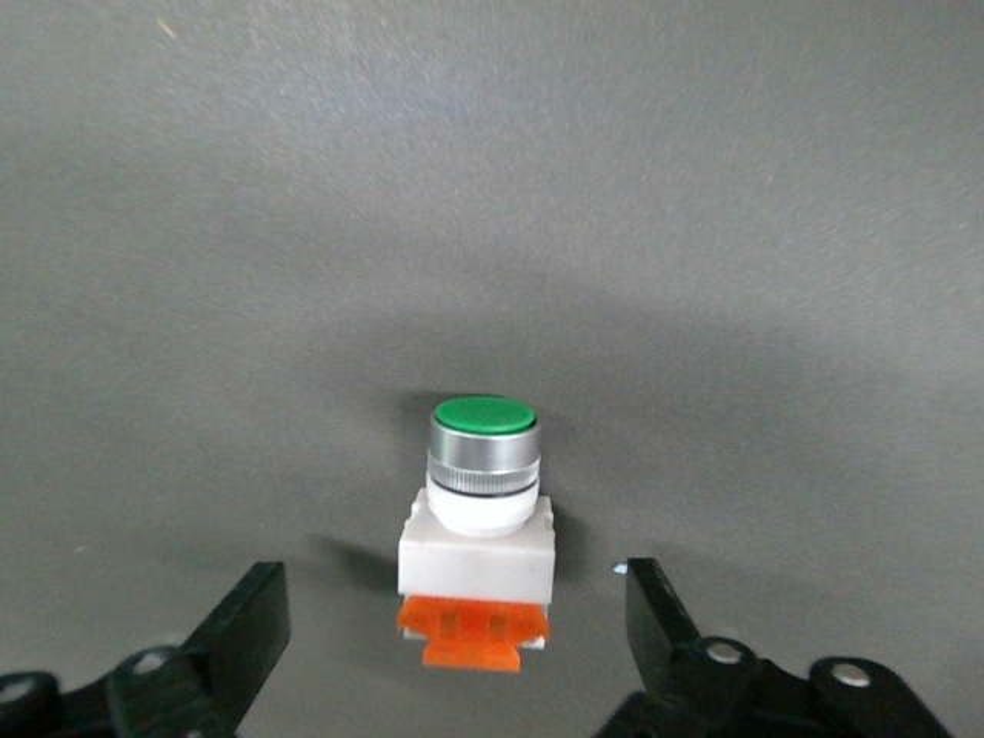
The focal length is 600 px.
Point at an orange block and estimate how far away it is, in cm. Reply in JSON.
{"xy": [472, 634], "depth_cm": 14.2}
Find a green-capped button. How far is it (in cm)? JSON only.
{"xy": [483, 414], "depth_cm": 14.2}
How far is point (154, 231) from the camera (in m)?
0.150
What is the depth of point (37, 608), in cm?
18.0
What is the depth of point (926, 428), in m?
0.155
